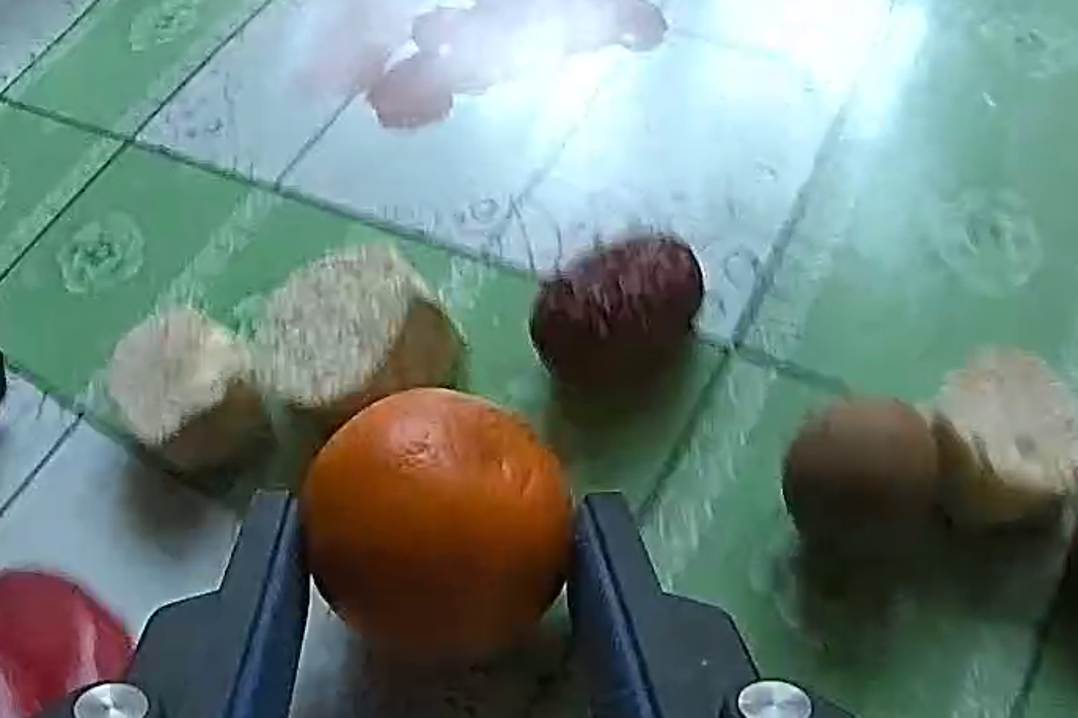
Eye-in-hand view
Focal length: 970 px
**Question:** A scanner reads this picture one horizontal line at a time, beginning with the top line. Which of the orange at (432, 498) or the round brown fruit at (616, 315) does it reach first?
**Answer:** The round brown fruit.

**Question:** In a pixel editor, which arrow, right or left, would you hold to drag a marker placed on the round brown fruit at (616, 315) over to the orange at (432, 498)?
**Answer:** Left.

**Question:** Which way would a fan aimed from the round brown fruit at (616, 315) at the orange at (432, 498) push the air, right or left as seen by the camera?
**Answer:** Left.

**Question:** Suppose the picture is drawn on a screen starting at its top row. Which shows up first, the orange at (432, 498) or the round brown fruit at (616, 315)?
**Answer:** The round brown fruit.

